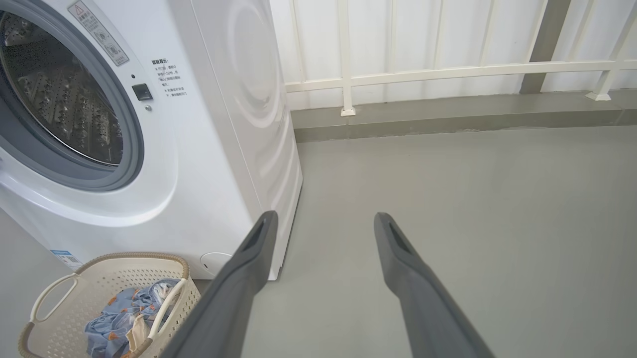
Can you measure the low grey ledge at (448,112) to the slanted grey column at (545,45)? Round it.
Answer:
17 in.
How much distance separates the camera from the low grey ledge at (448,112)? Round it.
Answer:
42 in.
How distant is the surface at (46,89) from the surface at (493,172)? Round it.
Answer:
47 in.
Which one is closer to the lens, the slanted grey column at (545,45) or the surface at (533,192), in this image?
Answer:
The surface at (533,192).
Tell me how far into the scene the surface at (515,285) sits, measured from the camera. Round it.
Answer:
20 in.
Is the camera more than 50 in away from the surface at (471,272)? (Y/N)
Answer:
N.
What's the camera depth reading for the surface at (179,300)? Round it.
Answer:
17 in.
